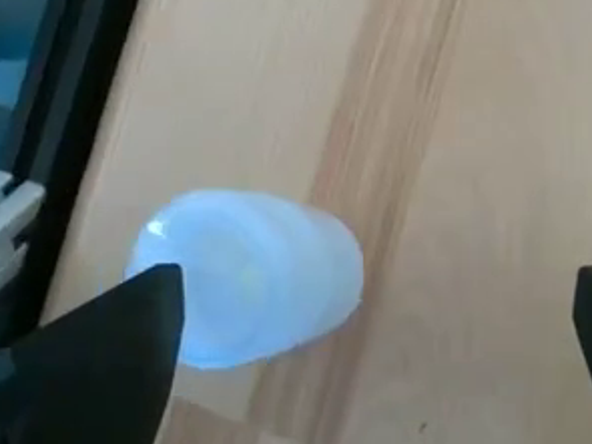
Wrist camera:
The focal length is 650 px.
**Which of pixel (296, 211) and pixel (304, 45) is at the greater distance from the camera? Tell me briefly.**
Seen from the camera, of pixel (296, 211) and pixel (304, 45) the further one is pixel (304, 45).

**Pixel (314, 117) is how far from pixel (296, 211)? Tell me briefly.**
Pixel (296, 211) and pixel (314, 117) are 4.0 cm apart.

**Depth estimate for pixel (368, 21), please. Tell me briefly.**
From where the picture was taken, pixel (368, 21) is about 17.1 cm away.

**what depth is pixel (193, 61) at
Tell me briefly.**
In this image, the depth of pixel (193, 61) is roughly 18.7 cm.

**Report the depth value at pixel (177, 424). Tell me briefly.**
The estimated depth of pixel (177, 424) from the camera is 18.0 cm.

